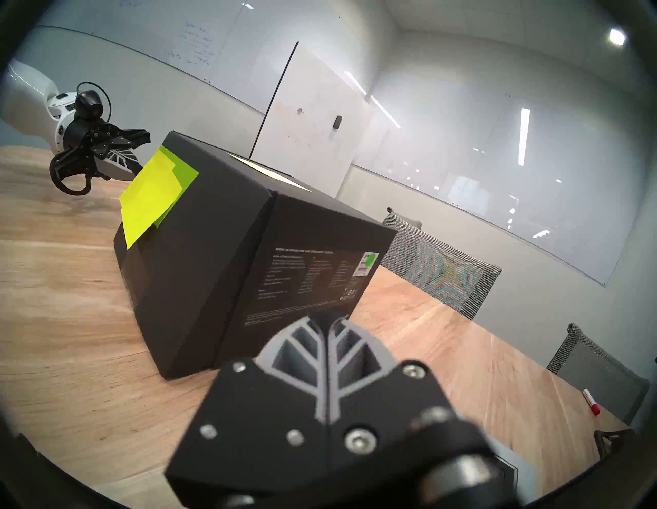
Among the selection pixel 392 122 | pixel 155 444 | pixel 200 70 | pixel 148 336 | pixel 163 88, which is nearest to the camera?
pixel 155 444

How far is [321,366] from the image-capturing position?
7.7cm

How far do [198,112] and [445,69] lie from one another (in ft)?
8.111

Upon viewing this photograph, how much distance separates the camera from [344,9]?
2.043 m

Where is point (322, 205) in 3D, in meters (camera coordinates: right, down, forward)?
(-0.002, -0.034, 0.197)

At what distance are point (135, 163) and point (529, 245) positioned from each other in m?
2.529

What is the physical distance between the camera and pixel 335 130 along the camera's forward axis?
2400 millimetres

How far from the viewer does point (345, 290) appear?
11.43 inches

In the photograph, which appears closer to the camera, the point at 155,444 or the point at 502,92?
the point at 155,444

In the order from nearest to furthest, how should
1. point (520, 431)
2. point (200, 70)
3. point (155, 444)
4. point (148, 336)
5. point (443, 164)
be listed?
1. point (155, 444)
2. point (148, 336)
3. point (520, 431)
4. point (200, 70)
5. point (443, 164)

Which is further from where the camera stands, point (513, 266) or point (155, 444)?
point (513, 266)

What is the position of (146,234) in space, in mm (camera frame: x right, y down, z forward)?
(-168, -13, 219)

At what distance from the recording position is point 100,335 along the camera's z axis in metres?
0.165

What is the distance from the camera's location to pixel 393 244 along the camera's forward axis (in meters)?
0.937

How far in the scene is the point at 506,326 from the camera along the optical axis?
1935 mm

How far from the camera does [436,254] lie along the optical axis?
846 millimetres

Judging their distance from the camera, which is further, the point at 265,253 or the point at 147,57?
the point at 147,57

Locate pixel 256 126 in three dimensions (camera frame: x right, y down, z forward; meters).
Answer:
(-0.599, -1.065, 2.110)

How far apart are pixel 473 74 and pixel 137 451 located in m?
3.222

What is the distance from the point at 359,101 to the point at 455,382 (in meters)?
2.665

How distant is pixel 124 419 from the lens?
0.400 ft

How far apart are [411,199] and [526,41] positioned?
1.961 metres

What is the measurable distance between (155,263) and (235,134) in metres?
2.146
